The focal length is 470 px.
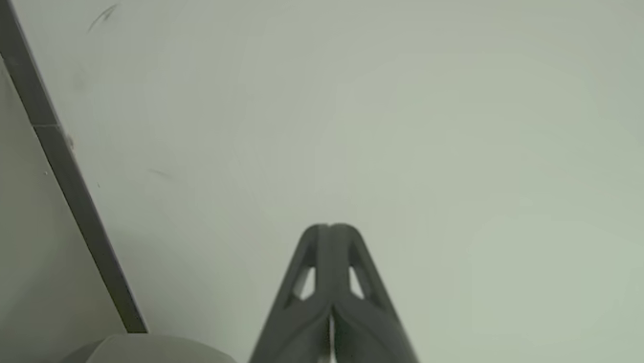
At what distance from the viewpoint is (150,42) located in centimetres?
72.3

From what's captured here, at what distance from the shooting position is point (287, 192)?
82.9cm

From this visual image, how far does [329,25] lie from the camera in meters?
0.704

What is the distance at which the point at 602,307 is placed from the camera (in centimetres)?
90.7

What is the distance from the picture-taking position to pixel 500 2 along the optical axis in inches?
26.45

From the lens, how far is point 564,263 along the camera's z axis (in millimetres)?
860

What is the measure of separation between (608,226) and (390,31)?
53.2 centimetres

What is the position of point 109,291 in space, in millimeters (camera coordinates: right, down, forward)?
(-433, 225, 943)

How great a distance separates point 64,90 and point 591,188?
0.898 metres

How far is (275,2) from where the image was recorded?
69.2 centimetres

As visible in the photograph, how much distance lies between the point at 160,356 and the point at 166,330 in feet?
0.731

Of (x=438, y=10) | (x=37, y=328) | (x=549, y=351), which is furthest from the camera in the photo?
(x=549, y=351)

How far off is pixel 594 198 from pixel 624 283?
8.85 inches

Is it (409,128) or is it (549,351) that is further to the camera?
(549,351)

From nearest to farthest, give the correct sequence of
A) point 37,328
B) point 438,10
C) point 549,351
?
1. point 438,10
2. point 37,328
3. point 549,351

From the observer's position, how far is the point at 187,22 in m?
0.708

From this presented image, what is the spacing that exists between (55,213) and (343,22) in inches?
24.67

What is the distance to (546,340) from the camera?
0.952 meters

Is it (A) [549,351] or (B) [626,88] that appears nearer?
(B) [626,88]

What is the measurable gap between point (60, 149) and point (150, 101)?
19.4 cm

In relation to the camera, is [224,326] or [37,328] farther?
[224,326]

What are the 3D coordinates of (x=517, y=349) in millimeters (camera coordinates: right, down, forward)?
(423, 364, 969)

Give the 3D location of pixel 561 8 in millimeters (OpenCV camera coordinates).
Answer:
(347, -252, 666)
